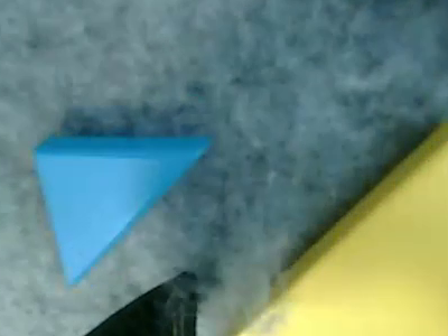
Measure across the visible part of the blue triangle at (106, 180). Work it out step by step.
True size: about 2.2 cm
Edge pixels: (63, 137), (141, 215)
Size in the image = sqrt((141 - 63)^2 + (215 - 137)^2) = 110 px
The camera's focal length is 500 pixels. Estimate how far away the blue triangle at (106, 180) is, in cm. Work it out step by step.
Depth = focal length * true size / size in the image = 500 * 2.2 / 110 = 10.0 cm
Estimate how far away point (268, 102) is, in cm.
9.5
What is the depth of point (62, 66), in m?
0.098
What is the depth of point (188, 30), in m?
0.092
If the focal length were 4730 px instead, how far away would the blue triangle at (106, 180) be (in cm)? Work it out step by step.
Depth = focal length * true size / size in the image = 4730 * 2.2 / 110 = 94.6 cm
